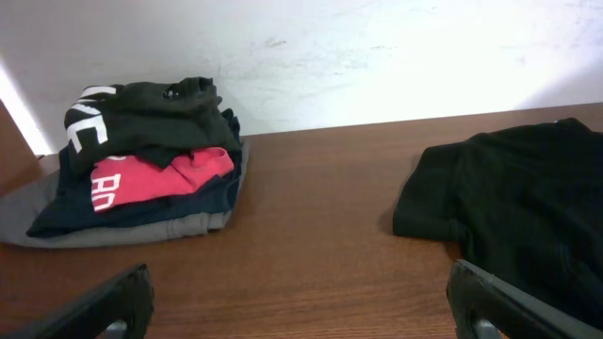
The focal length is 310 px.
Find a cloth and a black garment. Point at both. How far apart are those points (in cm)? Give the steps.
Cloth: pixel (122, 175), depth ≈ 35.8 cm
Black garment: pixel (154, 121), depth ≈ 37.9 cm
Offset in the image plane ≈ 7.3 cm
Depth offset = 37.9 - 35.8 = 2.1 cm
Straight-line distance = √(offset in the image plane² + depth offset²) = √(7.3² + 2.1²) = 7.6 cm
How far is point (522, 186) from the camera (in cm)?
36.9
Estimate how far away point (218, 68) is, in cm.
56.2
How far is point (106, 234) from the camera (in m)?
0.360
